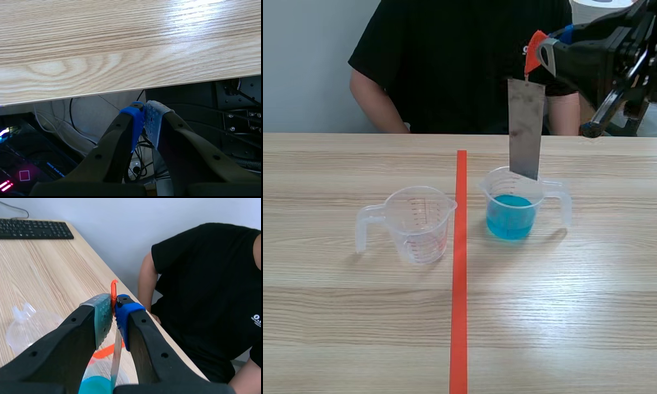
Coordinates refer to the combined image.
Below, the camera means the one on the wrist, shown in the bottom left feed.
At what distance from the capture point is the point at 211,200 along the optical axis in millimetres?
712

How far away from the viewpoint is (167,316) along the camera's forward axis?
28.01 inches

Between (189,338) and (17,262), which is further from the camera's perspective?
(189,338)

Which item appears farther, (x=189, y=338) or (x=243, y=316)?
(x=189, y=338)

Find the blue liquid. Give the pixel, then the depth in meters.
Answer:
(95, 391), 0.322 meters

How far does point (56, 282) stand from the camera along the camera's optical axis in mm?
513

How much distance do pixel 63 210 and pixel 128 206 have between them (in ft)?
0.970

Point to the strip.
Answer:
[116,357]

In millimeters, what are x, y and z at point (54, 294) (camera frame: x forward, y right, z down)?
(480, -212, -5)

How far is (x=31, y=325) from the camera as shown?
0.336 metres

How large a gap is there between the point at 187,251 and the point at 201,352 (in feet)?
1.242

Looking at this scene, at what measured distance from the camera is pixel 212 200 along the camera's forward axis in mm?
709

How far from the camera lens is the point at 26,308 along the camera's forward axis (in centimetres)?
33.0

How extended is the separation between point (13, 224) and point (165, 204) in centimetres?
59.6

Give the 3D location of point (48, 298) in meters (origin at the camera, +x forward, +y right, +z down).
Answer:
(0.463, -0.221, 0.007)

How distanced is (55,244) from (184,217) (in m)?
0.558

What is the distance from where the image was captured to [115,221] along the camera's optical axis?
0.786 meters

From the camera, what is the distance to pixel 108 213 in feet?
2.510

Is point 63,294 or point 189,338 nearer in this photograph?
point 63,294
